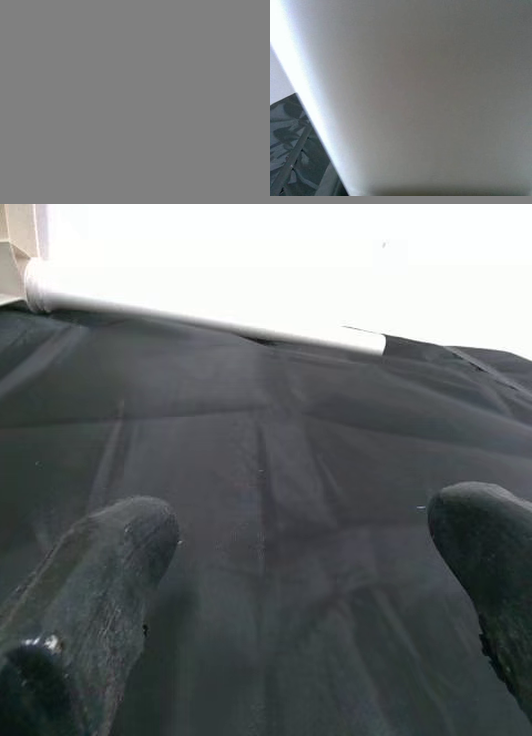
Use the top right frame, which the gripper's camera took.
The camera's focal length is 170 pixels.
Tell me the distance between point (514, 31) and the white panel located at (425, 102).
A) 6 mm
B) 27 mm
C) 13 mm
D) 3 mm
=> B
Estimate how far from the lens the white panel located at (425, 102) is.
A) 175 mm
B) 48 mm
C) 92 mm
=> B
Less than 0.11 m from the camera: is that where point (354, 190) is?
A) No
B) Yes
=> B
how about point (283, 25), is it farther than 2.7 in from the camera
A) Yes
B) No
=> B
